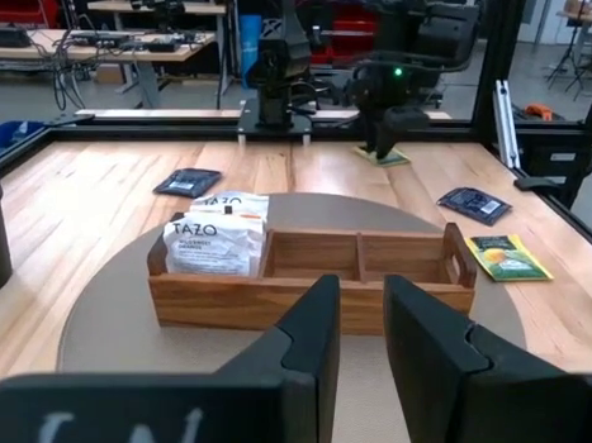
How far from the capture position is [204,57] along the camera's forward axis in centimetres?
369.9

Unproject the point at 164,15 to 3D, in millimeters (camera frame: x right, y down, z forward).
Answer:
(-755, -1187, 2416)

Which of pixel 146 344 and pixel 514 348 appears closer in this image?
pixel 514 348

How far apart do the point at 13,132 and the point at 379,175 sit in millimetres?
2887

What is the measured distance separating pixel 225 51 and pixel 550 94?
2845 millimetres

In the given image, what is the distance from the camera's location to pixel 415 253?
0.360 meters

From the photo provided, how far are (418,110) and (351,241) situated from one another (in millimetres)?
258

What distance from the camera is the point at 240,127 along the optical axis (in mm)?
694

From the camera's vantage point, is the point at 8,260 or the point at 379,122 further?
the point at 379,122

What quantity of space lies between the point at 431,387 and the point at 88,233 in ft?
1.506

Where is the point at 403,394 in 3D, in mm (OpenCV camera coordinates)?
(23, 37, 85)

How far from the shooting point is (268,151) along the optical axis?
0.664 metres

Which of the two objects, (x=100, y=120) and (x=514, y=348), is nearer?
(x=514, y=348)

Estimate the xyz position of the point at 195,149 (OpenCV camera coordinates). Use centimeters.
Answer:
(-15.8, -11.4, 66.8)

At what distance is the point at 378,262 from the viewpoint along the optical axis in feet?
1.205

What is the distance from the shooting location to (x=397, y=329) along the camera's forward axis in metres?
0.087

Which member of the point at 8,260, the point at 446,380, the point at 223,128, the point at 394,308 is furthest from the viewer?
the point at 223,128

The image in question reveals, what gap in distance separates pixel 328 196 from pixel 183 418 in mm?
496

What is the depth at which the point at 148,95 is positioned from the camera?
2199 millimetres

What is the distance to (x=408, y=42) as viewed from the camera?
0.517m

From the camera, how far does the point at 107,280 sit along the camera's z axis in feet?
1.265

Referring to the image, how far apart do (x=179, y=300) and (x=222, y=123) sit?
1.565 feet

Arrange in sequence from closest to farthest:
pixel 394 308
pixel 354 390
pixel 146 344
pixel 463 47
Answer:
pixel 394 308 < pixel 354 390 < pixel 146 344 < pixel 463 47
